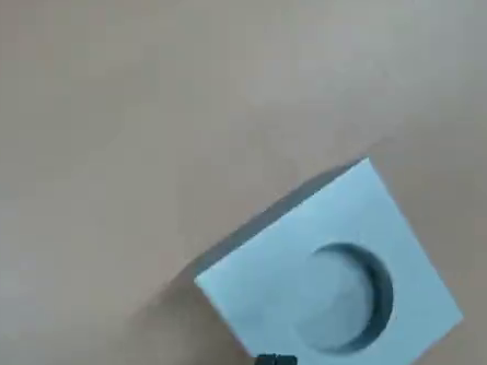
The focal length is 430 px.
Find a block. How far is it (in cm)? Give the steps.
Pixel: (326, 281)
Edge pixels: (250, 353), (414, 236)
Apparent size = √((414 − 250)² + (353 − 236)²) = 201 px
Actual size ≈ 8.8 cm
Depth = focal length × actual size ÷ apparent size = 430 × 8.8 ÷ 201 = 18.8 cm
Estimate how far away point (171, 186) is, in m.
0.24
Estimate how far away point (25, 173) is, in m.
0.22
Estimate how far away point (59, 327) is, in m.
0.23
